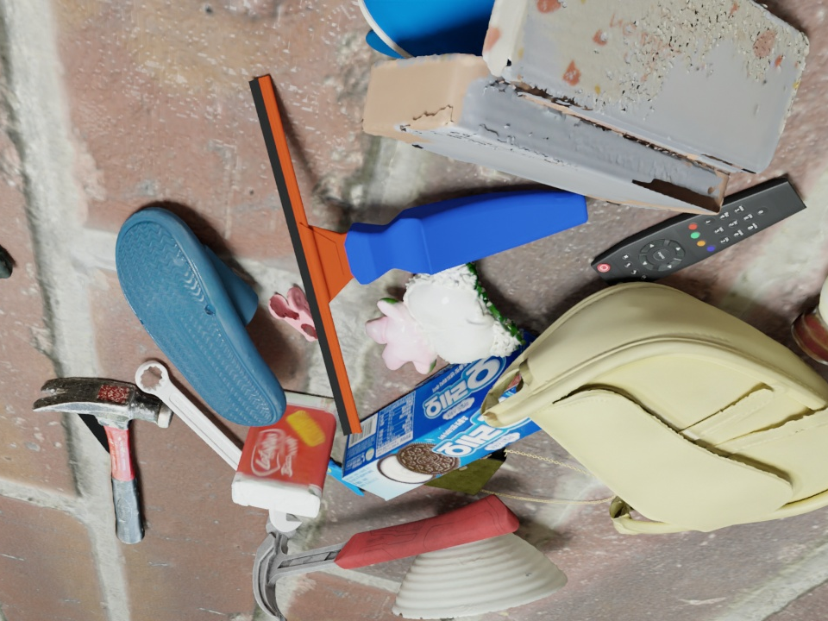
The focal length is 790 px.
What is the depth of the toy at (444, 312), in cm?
59.1
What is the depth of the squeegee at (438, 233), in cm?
51.6
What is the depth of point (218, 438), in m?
0.800
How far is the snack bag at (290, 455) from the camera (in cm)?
70.4
